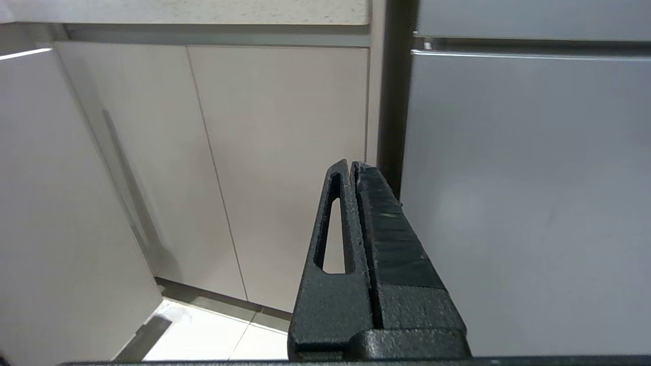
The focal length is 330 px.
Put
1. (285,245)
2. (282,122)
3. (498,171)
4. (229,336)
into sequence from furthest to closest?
1. (229,336)
2. (285,245)
3. (282,122)
4. (498,171)

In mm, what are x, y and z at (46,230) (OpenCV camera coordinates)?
(-567, 90, 662)

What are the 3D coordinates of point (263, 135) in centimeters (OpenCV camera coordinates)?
(-11.4, -9.2, 60.5)

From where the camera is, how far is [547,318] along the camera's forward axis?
20.28 inches

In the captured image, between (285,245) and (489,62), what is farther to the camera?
(285,245)

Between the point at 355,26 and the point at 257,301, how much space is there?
731 mm

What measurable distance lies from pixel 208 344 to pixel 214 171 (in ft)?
1.801

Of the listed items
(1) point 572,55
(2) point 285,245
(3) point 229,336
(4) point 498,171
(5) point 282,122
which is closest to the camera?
(1) point 572,55

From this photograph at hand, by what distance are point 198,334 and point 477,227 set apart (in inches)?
33.48

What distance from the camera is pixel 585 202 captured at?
1.336ft

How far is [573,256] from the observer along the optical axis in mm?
449

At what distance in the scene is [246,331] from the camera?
945 millimetres

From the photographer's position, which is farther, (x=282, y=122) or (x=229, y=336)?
(x=229, y=336)

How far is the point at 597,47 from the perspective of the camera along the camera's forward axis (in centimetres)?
33.4

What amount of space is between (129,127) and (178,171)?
0.136 meters

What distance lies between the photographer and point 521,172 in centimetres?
41.3

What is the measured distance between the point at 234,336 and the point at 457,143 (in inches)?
32.92

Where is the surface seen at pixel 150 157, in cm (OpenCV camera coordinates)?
(-39.2, -6.4, 73.3)

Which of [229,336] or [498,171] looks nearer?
[498,171]

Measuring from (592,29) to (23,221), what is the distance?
0.915 m

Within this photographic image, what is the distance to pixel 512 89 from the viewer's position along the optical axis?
1.203 feet

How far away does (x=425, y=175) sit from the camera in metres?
0.460

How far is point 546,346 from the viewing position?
0.544m
